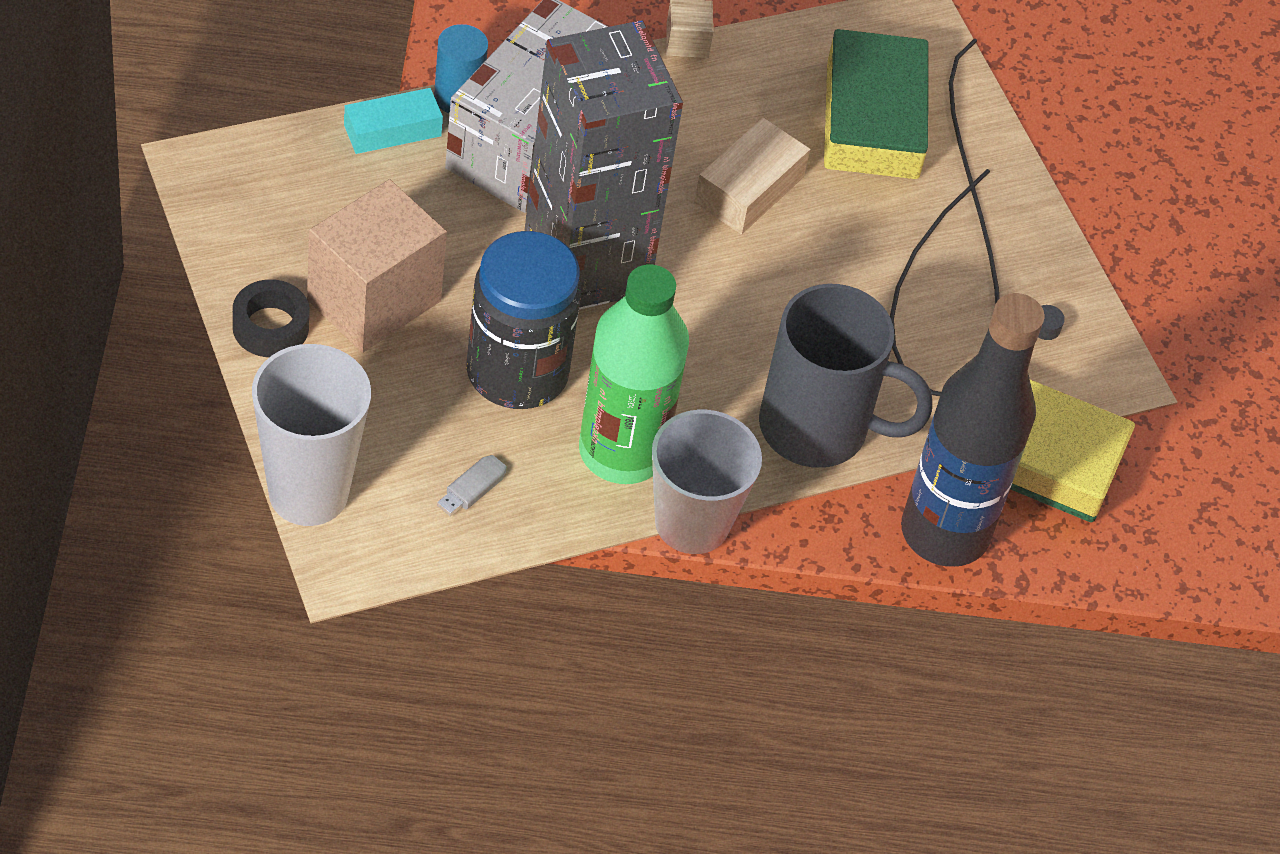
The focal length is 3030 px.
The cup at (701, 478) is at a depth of 1.96 m.
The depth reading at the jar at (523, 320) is 1.92 m.
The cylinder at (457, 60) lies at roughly 2.09 m from the camera.
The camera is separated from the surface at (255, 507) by 2.80 m.
